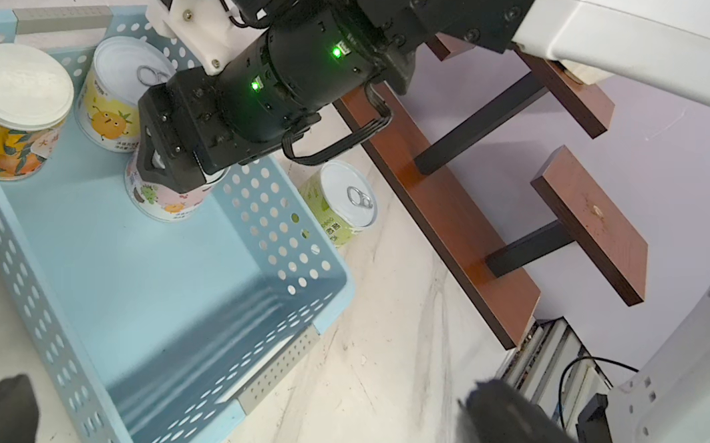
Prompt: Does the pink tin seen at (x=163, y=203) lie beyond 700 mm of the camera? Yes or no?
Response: no

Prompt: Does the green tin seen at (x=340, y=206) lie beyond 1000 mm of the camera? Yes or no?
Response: no

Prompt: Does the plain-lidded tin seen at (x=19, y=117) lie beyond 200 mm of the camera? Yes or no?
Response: yes

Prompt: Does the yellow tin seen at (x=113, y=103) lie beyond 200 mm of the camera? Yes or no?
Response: yes

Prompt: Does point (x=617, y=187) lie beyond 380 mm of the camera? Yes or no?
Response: yes

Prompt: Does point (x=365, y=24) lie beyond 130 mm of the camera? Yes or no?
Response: yes

